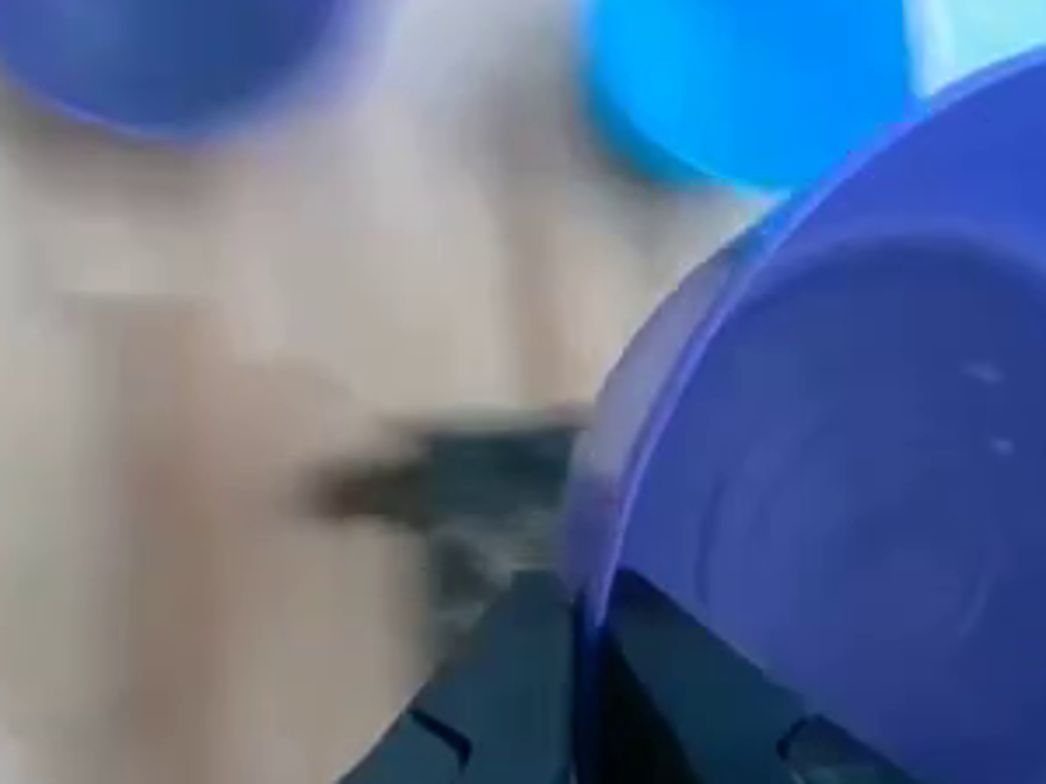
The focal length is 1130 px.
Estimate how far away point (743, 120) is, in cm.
37.6
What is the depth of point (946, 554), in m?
0.147
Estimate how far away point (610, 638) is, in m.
0.088
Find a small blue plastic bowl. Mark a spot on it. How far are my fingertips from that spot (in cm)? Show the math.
Where the fingertips would meet: pixel (585, 609), depth ≈ 10.9 cm
Small blue plastic bowl: pixel (746, 50), depth ≈ 38.6 cm
Ahead = object depth - fingertip depth = 38.6 - 10.9 = 27.7 cm
Right of the fingertips ≈ 8.2 cm
Down from the fingertips ≈ -14.4 cm
Total distance = sqrt(ahead^2 + right^2 + down^2) = sqrt(27.7^2 + 8.2^2 + (-14.4)^2) = 32.3 cm
